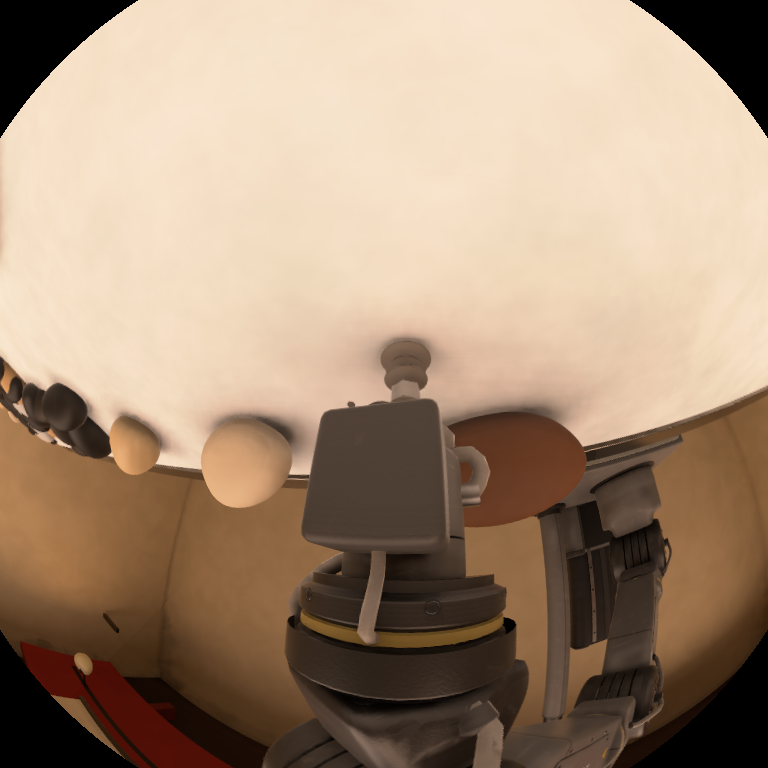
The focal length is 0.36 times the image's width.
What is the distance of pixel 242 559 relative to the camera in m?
2.029

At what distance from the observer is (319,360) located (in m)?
0.143

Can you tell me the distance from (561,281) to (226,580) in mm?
3120

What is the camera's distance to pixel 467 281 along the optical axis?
103mm

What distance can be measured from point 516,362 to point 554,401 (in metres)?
0.056

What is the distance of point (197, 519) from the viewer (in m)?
2.407

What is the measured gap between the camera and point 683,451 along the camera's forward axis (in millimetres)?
1447

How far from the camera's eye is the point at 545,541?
46.9 centimetres

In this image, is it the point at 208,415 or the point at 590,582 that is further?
the point at 590,582

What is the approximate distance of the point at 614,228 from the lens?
0.236 feet

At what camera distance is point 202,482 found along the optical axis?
107.74 inches

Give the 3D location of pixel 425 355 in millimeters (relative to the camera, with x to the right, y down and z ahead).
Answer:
(20, -13, 129)

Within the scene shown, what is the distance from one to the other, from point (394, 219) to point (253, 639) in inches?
115.69

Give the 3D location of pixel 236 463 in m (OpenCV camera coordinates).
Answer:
(-0.102, 0.055, 0.165)

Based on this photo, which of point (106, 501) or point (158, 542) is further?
point (158, 542)

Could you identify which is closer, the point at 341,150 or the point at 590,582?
the point at 341,150

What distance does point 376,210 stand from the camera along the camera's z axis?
83mm

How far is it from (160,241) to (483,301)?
0.495 feet

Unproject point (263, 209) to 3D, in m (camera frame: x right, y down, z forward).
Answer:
(-0.045, -0.065, 0.081)

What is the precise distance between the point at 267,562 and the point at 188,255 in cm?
271.2

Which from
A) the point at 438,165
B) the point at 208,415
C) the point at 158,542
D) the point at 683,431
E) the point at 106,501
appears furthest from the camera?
the point at 158,542

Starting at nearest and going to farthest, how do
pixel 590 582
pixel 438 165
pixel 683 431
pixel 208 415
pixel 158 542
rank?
pixel 438 165, pixel 208 415, pixel 683 431, pixel 590 582, pixel 158 542

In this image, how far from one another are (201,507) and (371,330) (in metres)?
3.521
